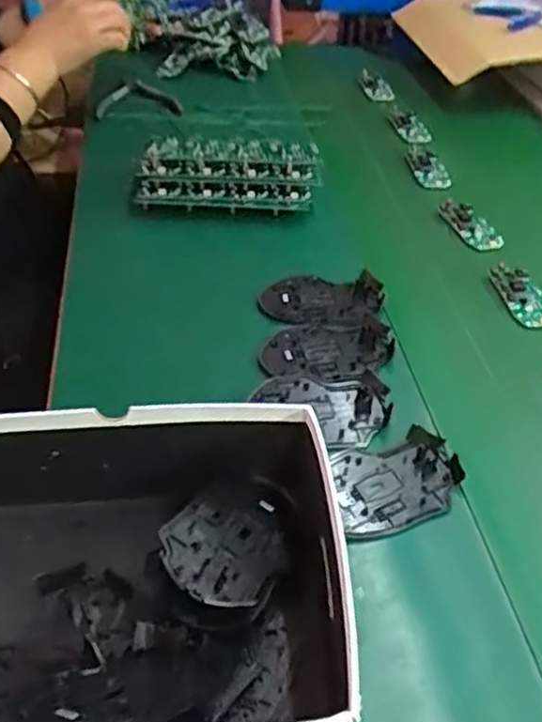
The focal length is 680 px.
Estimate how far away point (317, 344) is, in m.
0.587
